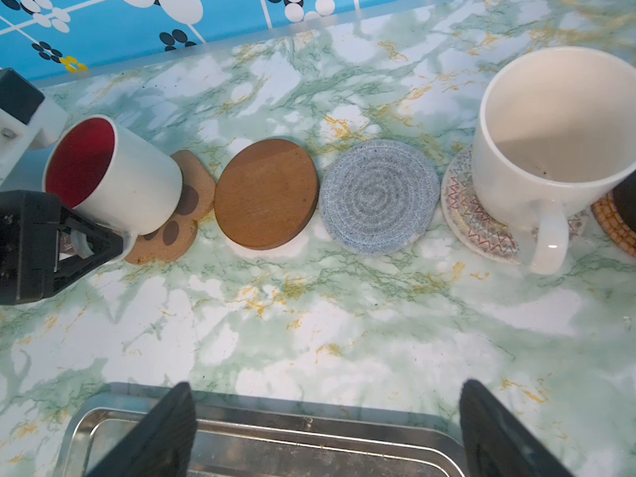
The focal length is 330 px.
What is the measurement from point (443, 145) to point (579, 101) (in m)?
0.112

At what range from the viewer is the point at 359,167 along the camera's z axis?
0.312 meters

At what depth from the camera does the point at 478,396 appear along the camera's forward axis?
8.6cm

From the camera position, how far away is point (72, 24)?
0.455m

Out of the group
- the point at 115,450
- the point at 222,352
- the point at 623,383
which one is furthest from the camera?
the point at 222,352

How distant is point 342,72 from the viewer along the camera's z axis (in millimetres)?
359

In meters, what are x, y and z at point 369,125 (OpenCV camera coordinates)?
(0.053, -0.109, 0.330)

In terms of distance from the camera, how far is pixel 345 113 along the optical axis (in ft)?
1.123

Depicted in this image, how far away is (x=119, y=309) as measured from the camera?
34.9cm

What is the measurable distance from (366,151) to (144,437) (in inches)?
10.99

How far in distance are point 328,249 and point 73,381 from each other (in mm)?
284

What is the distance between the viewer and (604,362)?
0.231m

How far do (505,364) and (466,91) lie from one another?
229 millimetres

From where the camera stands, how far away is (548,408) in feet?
0.763

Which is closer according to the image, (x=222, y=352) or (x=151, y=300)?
(x=222, y=352)

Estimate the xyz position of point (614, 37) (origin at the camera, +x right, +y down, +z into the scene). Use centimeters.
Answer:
(27.3, -17.4, 29.2)

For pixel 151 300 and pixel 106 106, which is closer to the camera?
pixel 151 300
